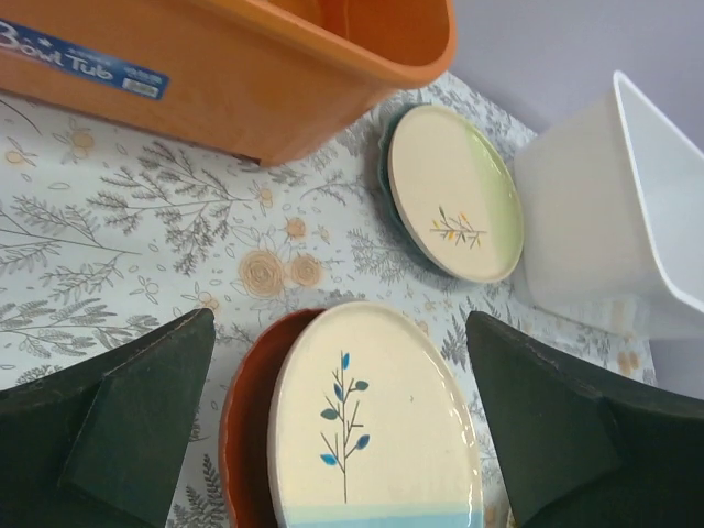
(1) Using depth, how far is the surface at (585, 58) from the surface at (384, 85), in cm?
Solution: 47.3 cm
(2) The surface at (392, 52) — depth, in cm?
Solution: 33.0 cm
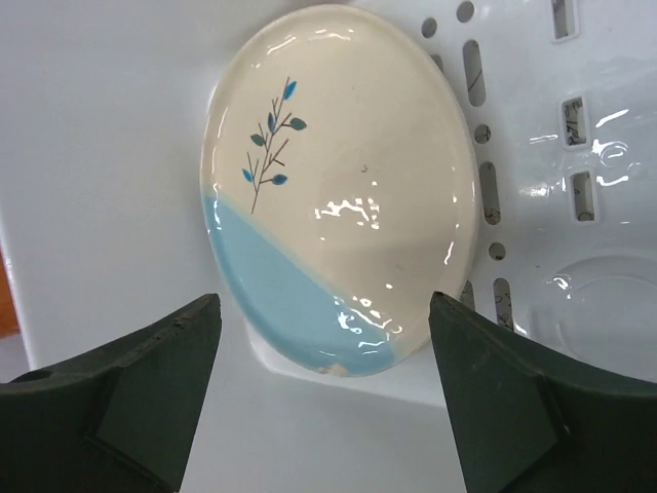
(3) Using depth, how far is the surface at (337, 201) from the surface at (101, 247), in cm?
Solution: 15.7 cm
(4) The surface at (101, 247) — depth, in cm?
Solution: 25.9 cm
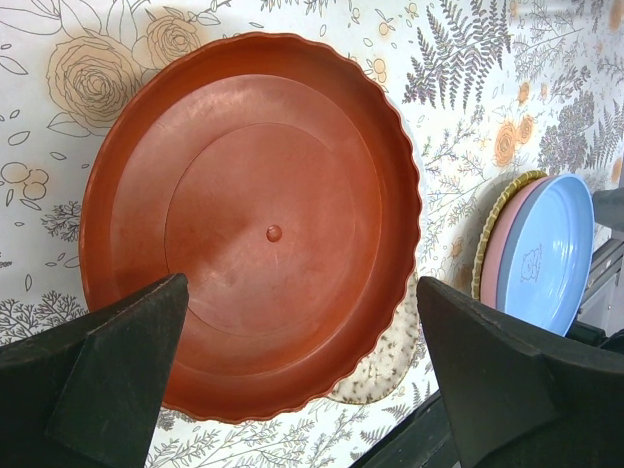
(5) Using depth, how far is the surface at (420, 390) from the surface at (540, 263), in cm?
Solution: 19.2 cm
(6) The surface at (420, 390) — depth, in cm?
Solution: 39.2 cm
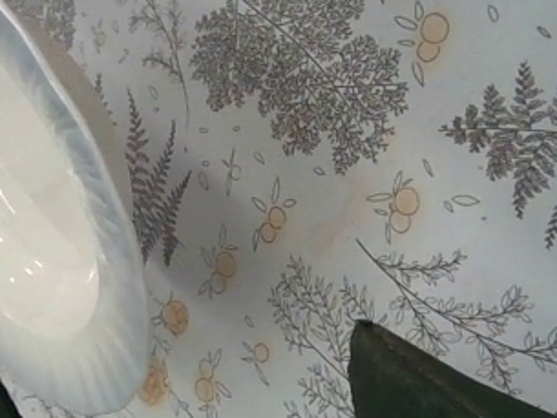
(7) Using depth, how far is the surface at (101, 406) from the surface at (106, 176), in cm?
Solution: 9.4 cm
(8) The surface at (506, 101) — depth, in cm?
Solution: 24.3 cm
